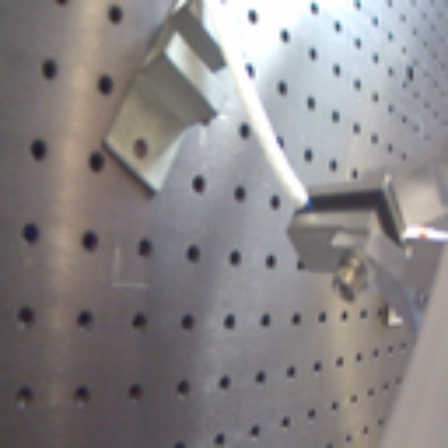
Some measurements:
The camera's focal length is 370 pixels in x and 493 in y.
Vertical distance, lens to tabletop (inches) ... 6
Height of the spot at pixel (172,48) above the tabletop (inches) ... 1
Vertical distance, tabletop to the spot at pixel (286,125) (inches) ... 0
